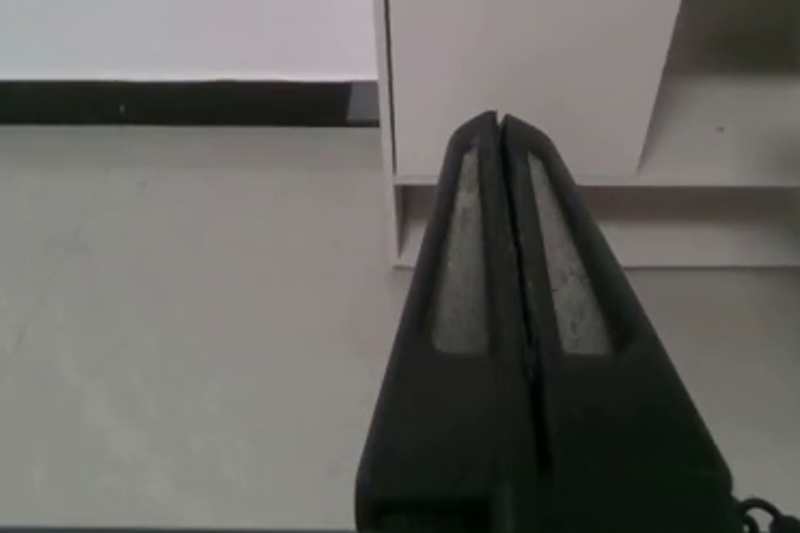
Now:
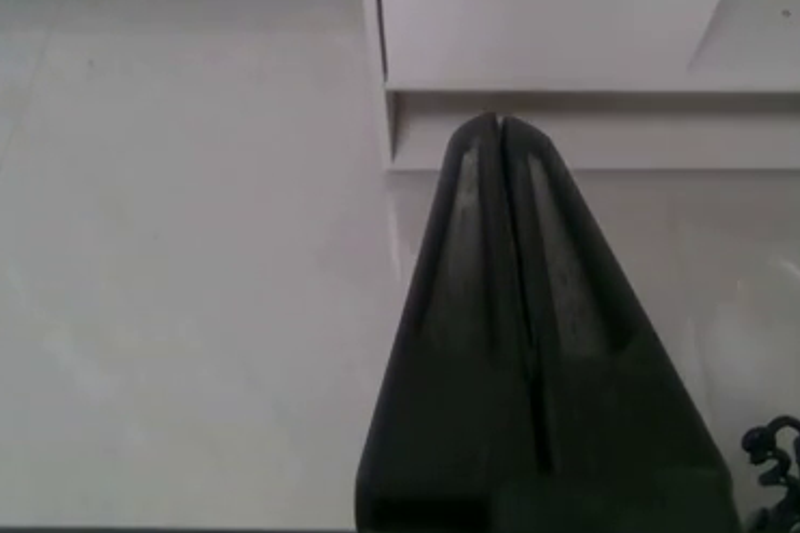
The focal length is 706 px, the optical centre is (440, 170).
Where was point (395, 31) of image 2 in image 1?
[402, 132]
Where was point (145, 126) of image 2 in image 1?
[187, 233]
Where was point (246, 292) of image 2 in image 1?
[268, 366]
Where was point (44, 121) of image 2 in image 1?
[101, 230]
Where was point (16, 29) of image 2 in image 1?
[83, 159]
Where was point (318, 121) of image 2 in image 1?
[334, 230]
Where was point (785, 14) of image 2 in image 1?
[718, 129]
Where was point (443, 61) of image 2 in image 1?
[440, 159]
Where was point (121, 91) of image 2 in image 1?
[168, 206]
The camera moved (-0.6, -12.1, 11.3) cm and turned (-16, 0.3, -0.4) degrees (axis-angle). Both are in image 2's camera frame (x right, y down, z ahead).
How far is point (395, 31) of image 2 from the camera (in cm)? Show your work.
In image 1: (402, 132)
Lens distortion: small
Without the rotation = (402, 132) rotated by (16, -0.3, 0.4) degrees = (397, -75)
Parallax in y = -75 − 31 = -106 px
Pixels from centre = -75 − 170 = -245 px
Depth = (focal length × move down − pixels from centre × move ahead) ÷ parallax = (706 × (-12.1) − (-245) × 11.3) ÷ (-106) = (-8542.6 − (-2768.5)) ÷ (-106) = -5774.1 ÷ (-106) = 54.5 cm
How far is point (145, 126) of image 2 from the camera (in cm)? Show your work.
In image 1: (187, 233)
Lens distortion: small
Without the rotation = (187, 233) rotated by (16, -0.3, 0.4) degrees = (179, 32)
Parallax in y = 32 − 126 = -94 px
Pixels from centre = 32 − 170 = -138 px
Depth = (focal length × move down − pixels from centre × move ahead) ÷ parallax = (706 × (-12.1) − (-138) × 11.3) ÷ (-94) = (-8542.6 − (-1559.4)) ÷ (-94) = -6983.2 ÷ (-94) = 74.3 cm
